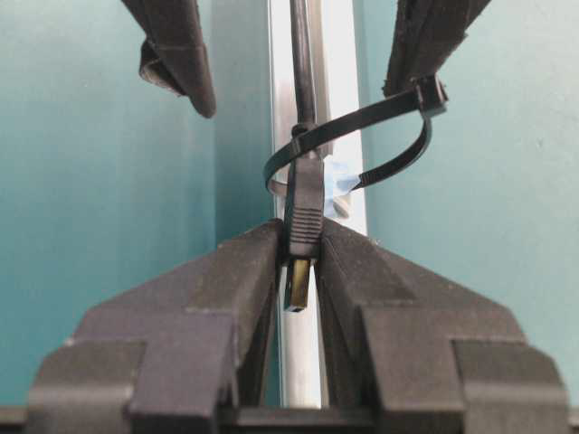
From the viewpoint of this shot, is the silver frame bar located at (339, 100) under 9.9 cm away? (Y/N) N
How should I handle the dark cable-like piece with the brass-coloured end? Grip it gently, without bending it sharply.
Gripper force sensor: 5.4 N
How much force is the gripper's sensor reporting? 5.4 N
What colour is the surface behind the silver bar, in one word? Teal
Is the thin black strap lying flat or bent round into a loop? It is bent round into a loop.
